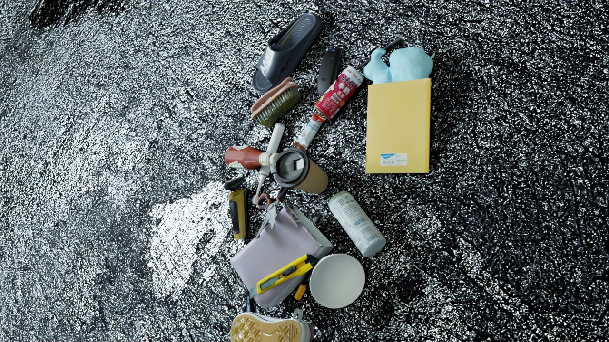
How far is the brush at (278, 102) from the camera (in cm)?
115.9
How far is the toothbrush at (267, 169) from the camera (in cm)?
113.7
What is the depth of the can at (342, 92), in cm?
106.7
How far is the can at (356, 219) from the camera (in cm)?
94.2
